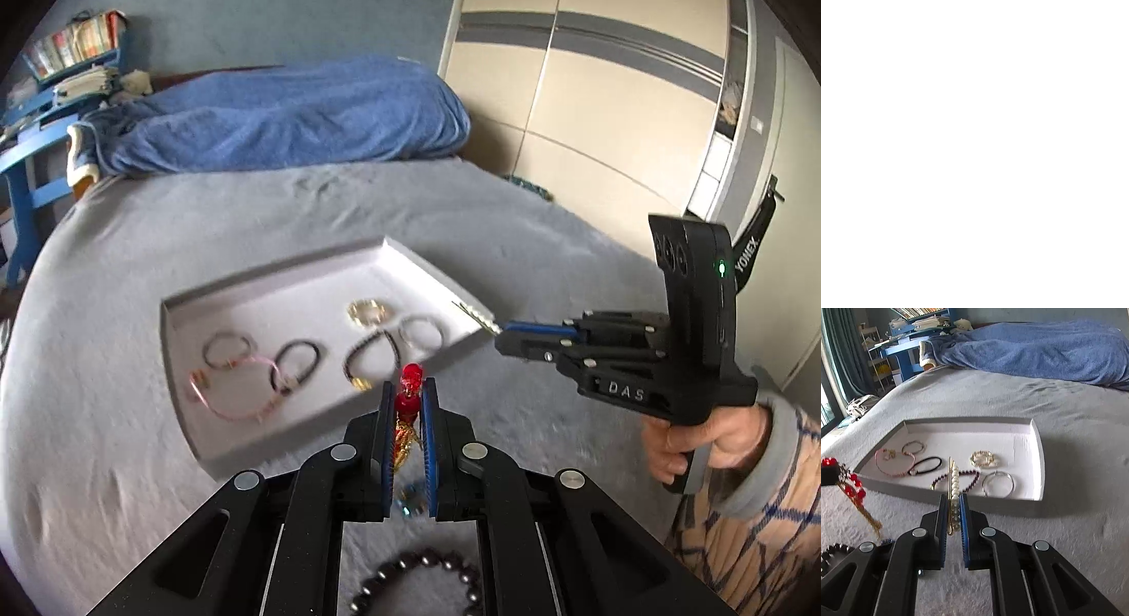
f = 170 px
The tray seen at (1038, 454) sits 0.243m from the camera.
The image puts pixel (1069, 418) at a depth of 0.384m.
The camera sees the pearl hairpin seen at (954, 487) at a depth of 0.132m.
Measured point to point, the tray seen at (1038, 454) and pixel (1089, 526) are 0.130m apart.
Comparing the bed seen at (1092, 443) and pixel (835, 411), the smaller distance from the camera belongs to the bed seen at (1092, 443).
